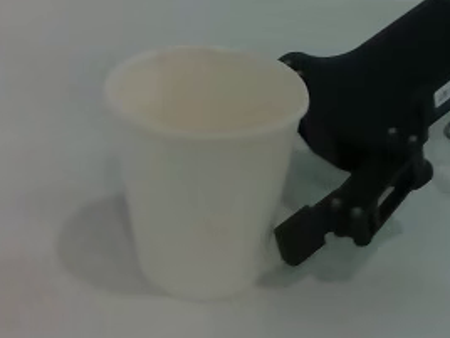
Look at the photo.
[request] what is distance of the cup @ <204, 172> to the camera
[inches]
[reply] 14.6 in
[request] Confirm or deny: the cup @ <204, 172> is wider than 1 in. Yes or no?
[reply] Yes
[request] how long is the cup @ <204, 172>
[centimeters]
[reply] 9.9 cm
